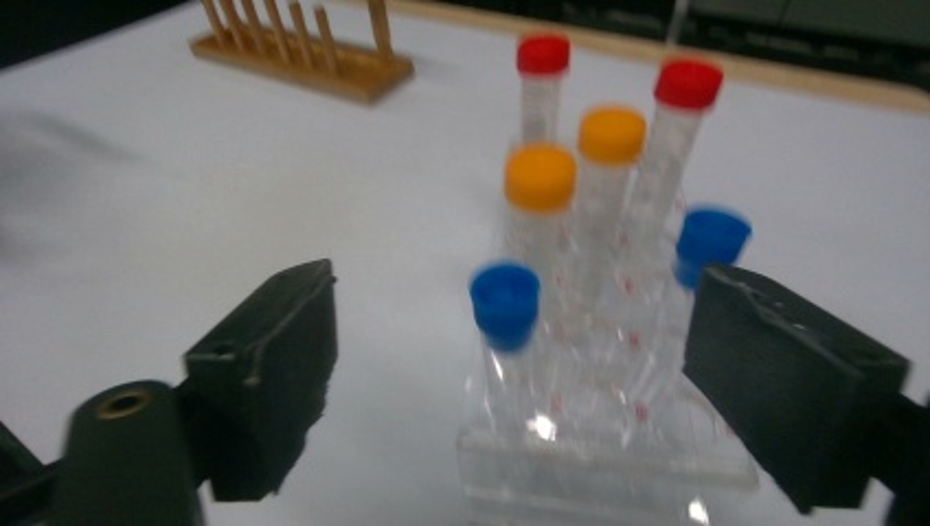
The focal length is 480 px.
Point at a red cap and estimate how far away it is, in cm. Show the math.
Pixel: (689, 82)
Edge pixels: (660, 77), (717, 91)
Span in pixels = sqrt((717 - 660)^2 + (91 - 77)^2) = 59 px
True span: about 1.9 cm
Depth = focal length * true span / span in pixels = 480 * 1.9 / 59 = 15.5 cm
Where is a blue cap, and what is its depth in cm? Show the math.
Pixel: (716, 231)
Edge pixels: (686, 287), (725, 209)
Span in pixels = sqrt((725 - 686)^2 + (287 - 209)^2) = 87 px
True span: about 2.3 cm
Depth = focal length * true span / span in pixels = 480 * 2.3 / 87 = 12.7 cm
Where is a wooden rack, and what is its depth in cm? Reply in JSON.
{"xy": [356, 71], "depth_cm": 42.8}
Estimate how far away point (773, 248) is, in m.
0.276
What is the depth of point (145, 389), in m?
0.064
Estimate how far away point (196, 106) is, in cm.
42.5
